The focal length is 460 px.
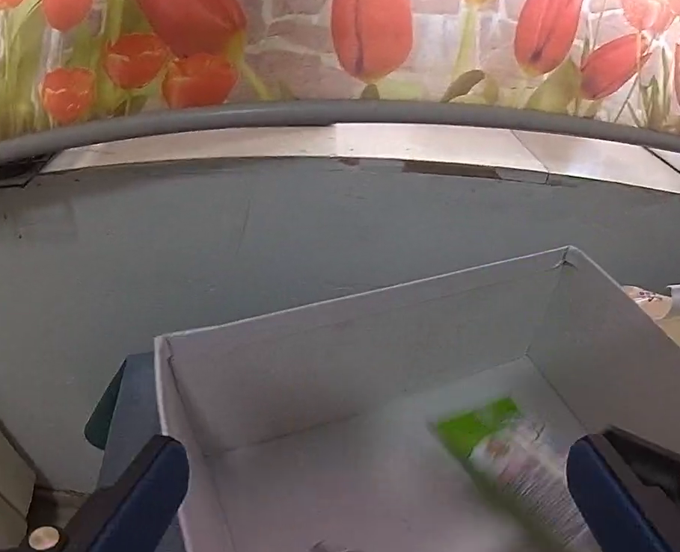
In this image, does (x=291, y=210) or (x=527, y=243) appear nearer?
(x=291, y=210)

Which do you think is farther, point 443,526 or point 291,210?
point 291,210

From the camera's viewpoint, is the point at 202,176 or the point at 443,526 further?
the point at 202,176

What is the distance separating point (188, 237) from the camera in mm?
418

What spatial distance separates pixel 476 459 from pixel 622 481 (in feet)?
0.748

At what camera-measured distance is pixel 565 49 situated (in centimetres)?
32.3

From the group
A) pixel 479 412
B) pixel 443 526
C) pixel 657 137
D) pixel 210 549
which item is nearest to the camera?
pixel 210 549

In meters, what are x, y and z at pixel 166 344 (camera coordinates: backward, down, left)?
(-0.227, 0.035, 0.091)

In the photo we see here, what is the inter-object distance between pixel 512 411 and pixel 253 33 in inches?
13.40

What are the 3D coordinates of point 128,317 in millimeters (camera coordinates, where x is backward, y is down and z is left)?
(-468, 42, 234)

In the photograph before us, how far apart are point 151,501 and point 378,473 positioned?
0.230 m

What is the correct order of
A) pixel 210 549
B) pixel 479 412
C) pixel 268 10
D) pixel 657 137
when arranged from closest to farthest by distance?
pixel 210 549, pixel 268 10, pixel 479 412, pixel 657 137

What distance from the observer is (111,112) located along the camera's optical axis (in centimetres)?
30.5

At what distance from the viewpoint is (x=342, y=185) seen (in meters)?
0.398

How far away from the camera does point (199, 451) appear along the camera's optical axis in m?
0.275

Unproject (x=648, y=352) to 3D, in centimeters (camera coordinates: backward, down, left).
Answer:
(-25.3, 4.9, -20.4)

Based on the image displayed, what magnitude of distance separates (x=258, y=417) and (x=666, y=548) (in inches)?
10.30

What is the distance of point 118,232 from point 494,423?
14.65 inches

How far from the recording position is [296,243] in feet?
1.411

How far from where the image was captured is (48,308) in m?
0.452

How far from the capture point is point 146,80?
29.8 centimetres

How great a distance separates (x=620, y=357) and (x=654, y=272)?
0.930 feet

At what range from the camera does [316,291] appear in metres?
0.464
